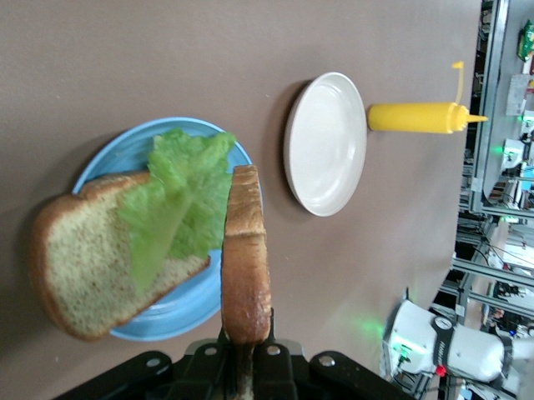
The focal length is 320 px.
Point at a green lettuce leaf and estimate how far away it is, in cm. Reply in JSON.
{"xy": [173, 214], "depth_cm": 24.8}
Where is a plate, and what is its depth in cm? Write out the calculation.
Position in the image: (325, 143)
Endpoints: (321, 216), (328, 73)
Apparent span = sqrt((328 - 321)**2 + (216 - 73)**2) = 143 px
Physical span ~ 20.0 cm
Distance from the camera = focal length * physical span / apparent span = 320 * 20.0 / 143 = 44.8 cm
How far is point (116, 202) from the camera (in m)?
0.230
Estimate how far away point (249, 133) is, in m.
0.375
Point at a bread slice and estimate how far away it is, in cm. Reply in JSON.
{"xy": [78, 246], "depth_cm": 21.2}
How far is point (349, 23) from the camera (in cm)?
49.7
